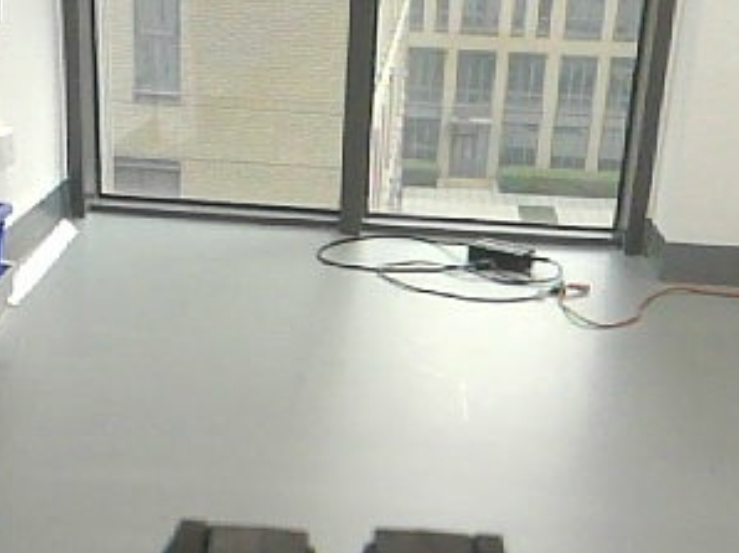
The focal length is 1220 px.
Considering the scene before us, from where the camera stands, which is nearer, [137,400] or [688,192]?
[137,400]

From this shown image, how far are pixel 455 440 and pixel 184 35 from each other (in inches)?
68.71

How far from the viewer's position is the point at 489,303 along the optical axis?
3.030 metres

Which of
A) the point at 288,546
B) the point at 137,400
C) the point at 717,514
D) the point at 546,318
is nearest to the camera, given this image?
the point at 288,546

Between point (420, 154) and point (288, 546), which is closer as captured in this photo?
point (288, 546)

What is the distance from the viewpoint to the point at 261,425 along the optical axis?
227.7 cm

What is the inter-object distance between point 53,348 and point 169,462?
0.612 meters

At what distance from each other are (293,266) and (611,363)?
93.2 centimetres

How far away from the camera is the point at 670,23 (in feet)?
10.922

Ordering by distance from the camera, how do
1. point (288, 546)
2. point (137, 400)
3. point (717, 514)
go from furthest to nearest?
point (137, 400) > point (717, 514) > point (288, 546)

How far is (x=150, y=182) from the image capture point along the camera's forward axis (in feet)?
11.974

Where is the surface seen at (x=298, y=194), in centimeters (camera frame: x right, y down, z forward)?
(-20.9, -24.2, 361.4)

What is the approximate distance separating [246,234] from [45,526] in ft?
5.599

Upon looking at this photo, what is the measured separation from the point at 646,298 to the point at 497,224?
58.9 cm

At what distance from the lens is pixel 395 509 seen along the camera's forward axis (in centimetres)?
200.5

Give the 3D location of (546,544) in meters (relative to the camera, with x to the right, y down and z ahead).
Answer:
(0.277, 0.420, 1.918)

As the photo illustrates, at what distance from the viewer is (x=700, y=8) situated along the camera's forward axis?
10.367ft

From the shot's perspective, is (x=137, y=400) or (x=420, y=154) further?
(x=420, y=154)

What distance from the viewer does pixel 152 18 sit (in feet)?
11.560

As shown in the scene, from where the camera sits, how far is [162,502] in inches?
77.72

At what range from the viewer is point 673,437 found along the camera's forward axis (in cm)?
234.1

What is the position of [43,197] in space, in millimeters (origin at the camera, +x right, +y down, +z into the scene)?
(-880, -215, 3279)

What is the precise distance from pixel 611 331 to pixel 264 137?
4.036 feet
